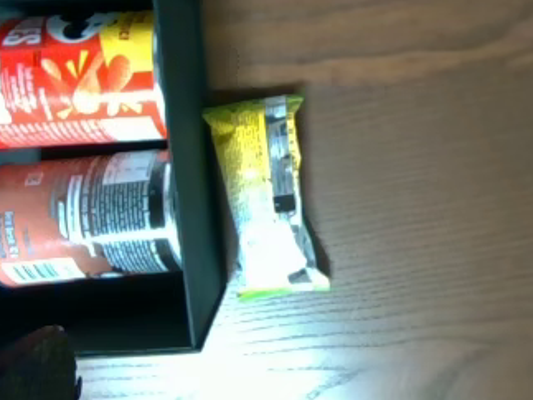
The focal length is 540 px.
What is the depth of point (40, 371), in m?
0.09
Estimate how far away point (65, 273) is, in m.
0.27
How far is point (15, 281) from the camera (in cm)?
27.4
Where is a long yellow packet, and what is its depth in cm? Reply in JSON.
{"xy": [253, 124], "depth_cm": 30.4}
